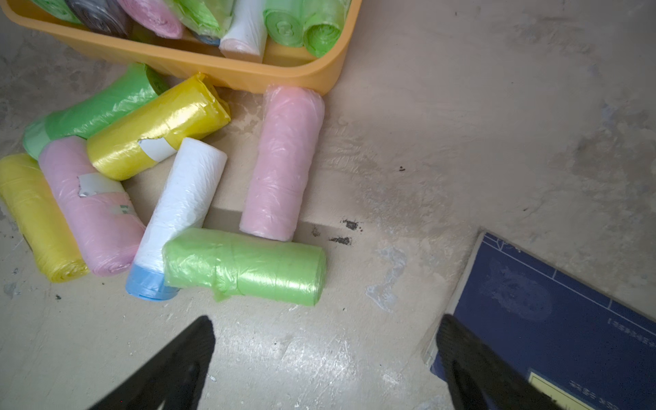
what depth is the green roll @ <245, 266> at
roughly 20.0 cm
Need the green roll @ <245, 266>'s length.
roughly 14.5 cm
